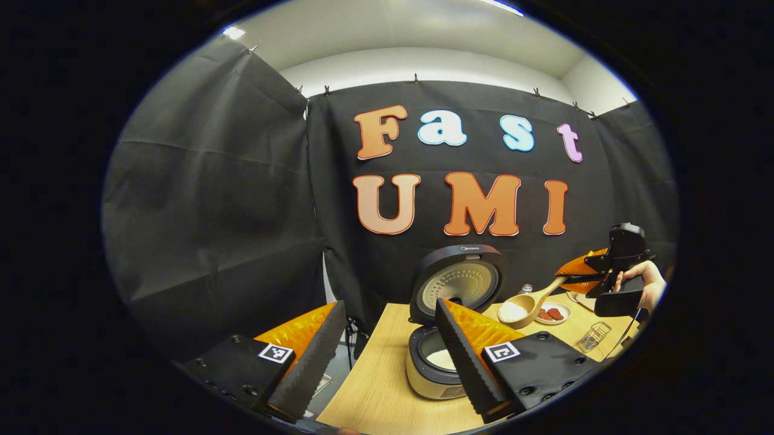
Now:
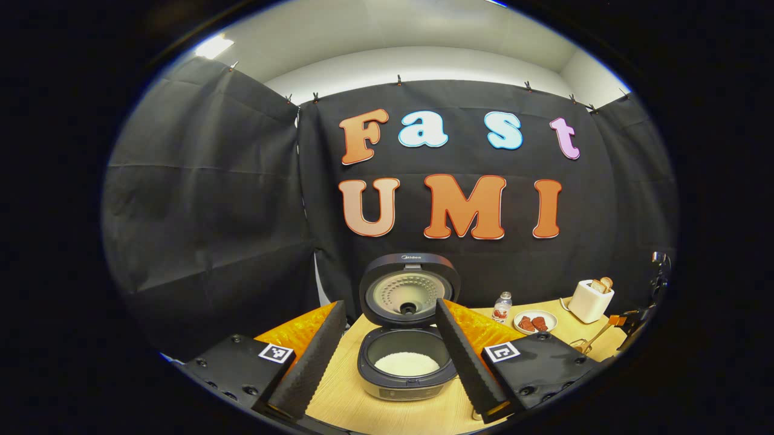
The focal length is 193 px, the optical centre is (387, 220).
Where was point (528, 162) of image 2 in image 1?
[539, 164]
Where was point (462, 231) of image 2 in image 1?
[481, 228]
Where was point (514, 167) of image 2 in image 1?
[527, 167]
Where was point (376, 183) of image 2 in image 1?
[395, 179]
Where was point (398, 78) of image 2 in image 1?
[414, 77]
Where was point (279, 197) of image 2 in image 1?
[289, 191]
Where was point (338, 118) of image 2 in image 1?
[352, 112]
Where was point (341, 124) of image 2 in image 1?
[356, 118]
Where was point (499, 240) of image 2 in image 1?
[514, 236]
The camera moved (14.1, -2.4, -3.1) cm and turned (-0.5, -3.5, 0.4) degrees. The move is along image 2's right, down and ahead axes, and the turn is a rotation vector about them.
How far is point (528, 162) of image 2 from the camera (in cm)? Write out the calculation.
Same point in image 1: (539, 164)
Lens distortion: too large to triangulate
Depth: about 68.5 cm
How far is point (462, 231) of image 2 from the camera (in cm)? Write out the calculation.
Same point in image 1: (481, 228)
Lens distortion: too large to triangulate
Depth: about 80.4 cm
